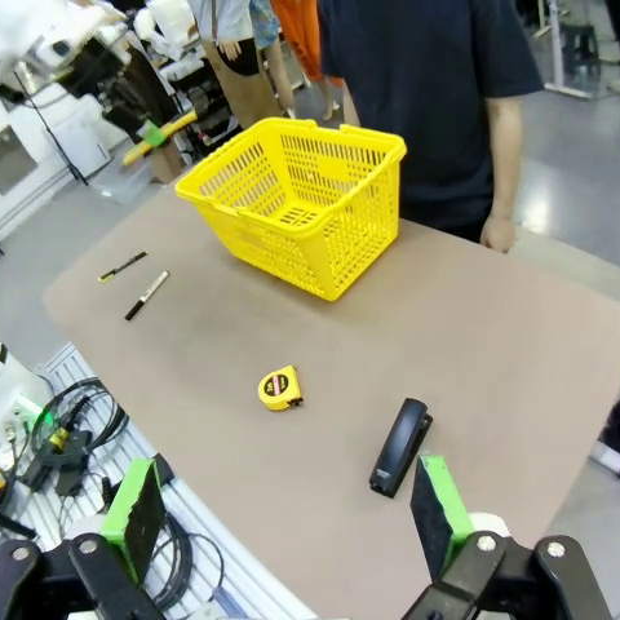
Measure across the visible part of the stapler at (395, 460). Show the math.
Real span ≈ 11.9 cm
Edges: (380, 494), (422, 402)
Span in the image = √((422 - 380)² + (494 - 402)²) = 101 px
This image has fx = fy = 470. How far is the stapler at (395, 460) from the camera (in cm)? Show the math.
Depth = focal length · real span / span in the image = 470 · 11.9 / 101 = 55.4 cm
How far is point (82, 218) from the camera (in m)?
3.425
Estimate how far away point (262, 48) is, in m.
2.279
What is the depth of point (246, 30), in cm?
191.8
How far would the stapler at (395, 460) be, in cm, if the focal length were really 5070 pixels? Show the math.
Depth = focal length · real span / span in the image = 5070 · 11.9 / 101 = 597.4 cm
